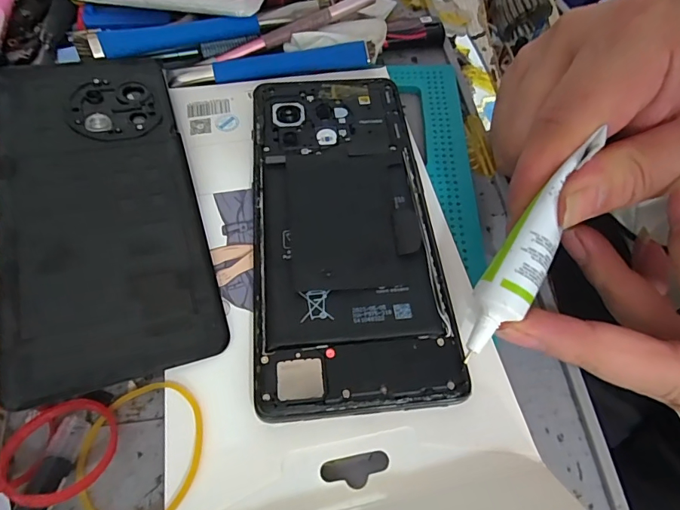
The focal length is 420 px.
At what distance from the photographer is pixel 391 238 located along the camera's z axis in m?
0.170

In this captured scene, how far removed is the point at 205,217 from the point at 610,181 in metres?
0.155

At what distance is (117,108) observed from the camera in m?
0.200

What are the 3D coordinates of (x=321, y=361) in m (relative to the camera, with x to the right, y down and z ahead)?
(-0.006, 0.037, 0.146)

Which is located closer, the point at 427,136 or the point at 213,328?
the point at 213,328

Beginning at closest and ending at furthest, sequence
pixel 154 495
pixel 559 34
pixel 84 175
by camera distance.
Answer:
1. pixel 154 495
2. pixel 559 34
3. pixel 84 175

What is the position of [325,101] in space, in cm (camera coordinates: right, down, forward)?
(-0.7, -7.6, 21.1)

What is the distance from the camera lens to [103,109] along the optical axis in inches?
7.80

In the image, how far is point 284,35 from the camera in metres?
0.239

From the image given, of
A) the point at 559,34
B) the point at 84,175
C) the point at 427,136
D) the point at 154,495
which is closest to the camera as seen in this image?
the point at 154,495

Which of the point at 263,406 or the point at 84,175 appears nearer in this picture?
the point at 263,406

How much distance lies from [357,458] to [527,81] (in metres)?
0.154

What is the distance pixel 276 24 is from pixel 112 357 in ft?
0.643

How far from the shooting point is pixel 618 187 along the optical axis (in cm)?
14.5

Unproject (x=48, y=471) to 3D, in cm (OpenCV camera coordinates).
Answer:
(-9.1, 6.8, 13.3)

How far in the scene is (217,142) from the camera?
0.207 meters

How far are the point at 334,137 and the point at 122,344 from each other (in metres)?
0.124

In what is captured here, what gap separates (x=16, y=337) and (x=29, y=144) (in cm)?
8.6

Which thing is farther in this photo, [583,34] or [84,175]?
[84,175]

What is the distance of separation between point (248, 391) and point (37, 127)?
0.148m

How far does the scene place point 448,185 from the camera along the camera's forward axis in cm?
19.9

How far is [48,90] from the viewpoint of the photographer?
196 millimetres

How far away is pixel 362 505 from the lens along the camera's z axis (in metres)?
0.132
